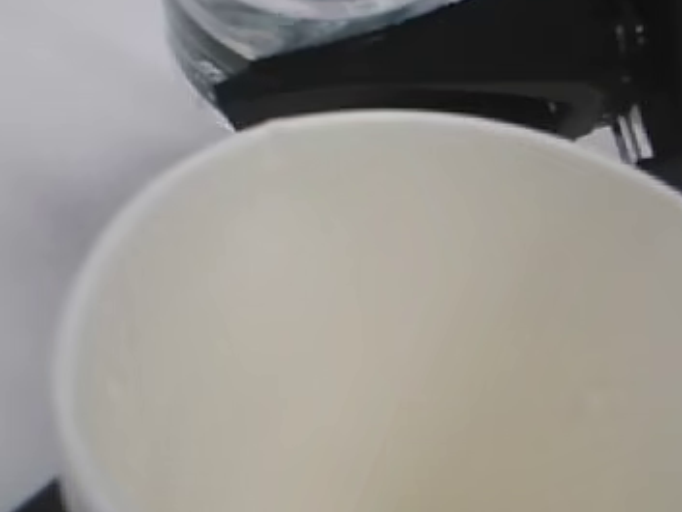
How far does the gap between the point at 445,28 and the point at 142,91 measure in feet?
0.622

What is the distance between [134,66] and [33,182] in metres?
0.088

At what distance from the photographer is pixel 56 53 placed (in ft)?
1.182

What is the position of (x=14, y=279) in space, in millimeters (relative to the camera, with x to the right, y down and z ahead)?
(-83, 6, 249)

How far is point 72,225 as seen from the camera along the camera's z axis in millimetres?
272

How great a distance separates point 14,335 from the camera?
232 mm

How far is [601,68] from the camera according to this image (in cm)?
17.3

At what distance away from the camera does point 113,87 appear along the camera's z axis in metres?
0.343

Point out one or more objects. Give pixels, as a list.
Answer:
- paper cup [441,360]

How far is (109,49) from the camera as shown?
369 mm

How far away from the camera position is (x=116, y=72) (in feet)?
1.158

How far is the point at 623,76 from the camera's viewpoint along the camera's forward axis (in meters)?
0.173

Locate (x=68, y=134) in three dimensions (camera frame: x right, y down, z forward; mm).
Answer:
(-88, -39, 312)
